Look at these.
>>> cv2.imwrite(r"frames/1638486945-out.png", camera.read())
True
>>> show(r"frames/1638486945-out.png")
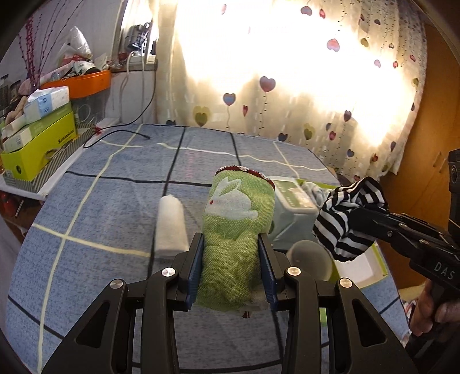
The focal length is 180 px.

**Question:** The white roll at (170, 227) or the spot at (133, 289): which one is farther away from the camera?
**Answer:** The white roll at (170, 227)

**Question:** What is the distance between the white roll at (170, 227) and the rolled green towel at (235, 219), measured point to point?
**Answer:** 155 millimeters

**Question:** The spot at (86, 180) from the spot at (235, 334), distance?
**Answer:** 389 millimeters

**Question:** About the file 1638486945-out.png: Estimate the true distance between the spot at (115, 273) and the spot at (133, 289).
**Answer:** 170 millimeters

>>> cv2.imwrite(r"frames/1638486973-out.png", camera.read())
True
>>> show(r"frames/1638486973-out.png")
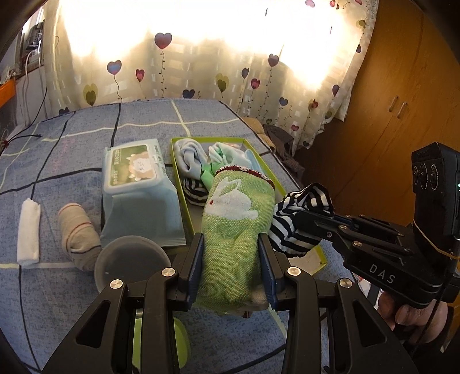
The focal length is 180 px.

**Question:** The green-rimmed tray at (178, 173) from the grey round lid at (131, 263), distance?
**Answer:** 143 millimeters

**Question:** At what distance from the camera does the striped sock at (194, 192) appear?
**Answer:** 233 millimeters

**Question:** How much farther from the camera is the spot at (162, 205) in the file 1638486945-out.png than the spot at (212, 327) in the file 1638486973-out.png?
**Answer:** 119 millimeters

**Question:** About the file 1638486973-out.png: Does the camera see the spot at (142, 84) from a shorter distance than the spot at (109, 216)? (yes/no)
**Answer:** No

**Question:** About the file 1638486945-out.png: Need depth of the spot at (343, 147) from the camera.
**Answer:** 811 millimeters

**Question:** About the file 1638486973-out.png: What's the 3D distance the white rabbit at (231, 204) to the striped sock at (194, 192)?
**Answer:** 119 millimeters

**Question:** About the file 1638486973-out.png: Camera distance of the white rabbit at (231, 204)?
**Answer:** 125 millimeters

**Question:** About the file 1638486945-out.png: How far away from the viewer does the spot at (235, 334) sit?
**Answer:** 162 millimeters

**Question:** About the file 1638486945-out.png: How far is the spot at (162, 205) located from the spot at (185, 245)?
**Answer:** 75 millimeters

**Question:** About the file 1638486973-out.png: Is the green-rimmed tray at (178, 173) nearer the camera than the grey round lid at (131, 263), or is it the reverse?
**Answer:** The grey round lid

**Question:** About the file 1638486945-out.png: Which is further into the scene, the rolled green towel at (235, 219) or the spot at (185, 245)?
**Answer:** The spot at (185, 245)

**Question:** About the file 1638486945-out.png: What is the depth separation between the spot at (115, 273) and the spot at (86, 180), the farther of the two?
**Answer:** 104 millimeters

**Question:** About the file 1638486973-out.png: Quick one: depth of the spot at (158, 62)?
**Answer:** 444 millimeters

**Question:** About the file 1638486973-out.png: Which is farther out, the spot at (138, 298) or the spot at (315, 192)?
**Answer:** The spot at (315, 192)

